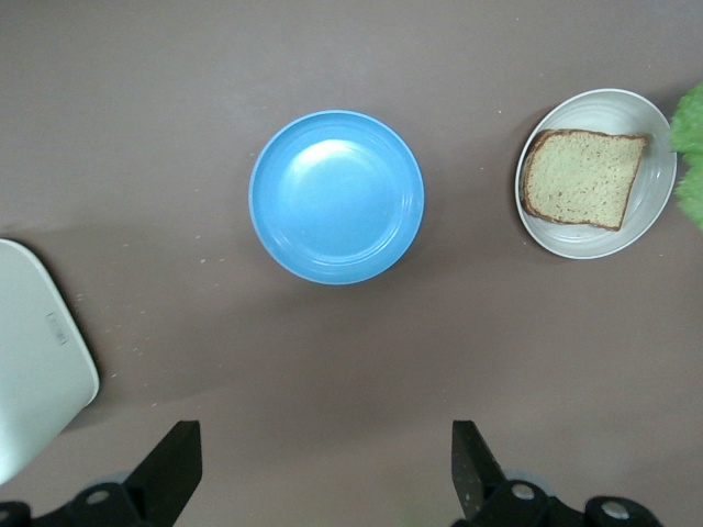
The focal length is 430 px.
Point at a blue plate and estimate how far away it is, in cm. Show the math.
Position in the image: (337, 194)
Opposite edges: (249, 197), (423, 197)
Apparent size = 423 - 249 = 174 px
Physical size ~ 19.9 cm
Depth = focal length * physical size / apparent size = 430 * 19.9 / 174 = 49.2 cm
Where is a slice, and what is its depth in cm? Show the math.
Position in the image: (579, 172)
Opposite edges: (574, 223), (588, 131)
Apparent size = sqrt((588 - 574)**2 + (223 - 131)**2) = 93 px
Physical size ~ 10.7 cm
Depth = focal length * physical size / apparent size = 430 * 10.7 / 93 = 49.5 cm
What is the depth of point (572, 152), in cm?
49.2
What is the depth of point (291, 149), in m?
0.477
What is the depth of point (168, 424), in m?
0.576
